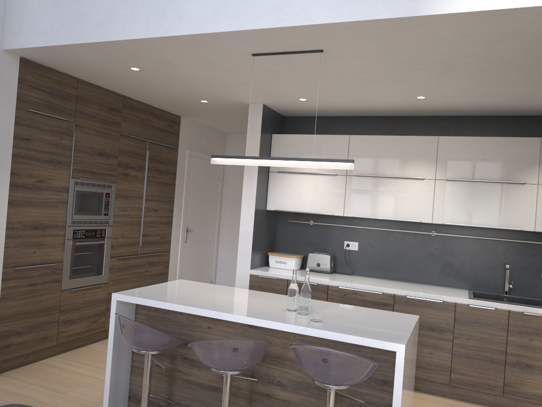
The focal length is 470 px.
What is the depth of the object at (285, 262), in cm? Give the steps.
Opposite edges: (268, 259), (302, 263)
Physical size: about 35.7 cm
Apparent size = sqrt((302 - 268)^2 + (263 - 259)^2) = 34 px
Distance = focal length * physical size / apparent size = 470 * 35.7 / 34 = 493.5 cm
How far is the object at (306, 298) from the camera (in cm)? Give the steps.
Opposite edges: (307, 268), (307, 316)
Physical size: about 28.4 cm
Apparent size = 316 - 268 = 48 px
Distance = focal length * physical size / apparent size = 470 * 28.4 / 48 = 278.1 cm
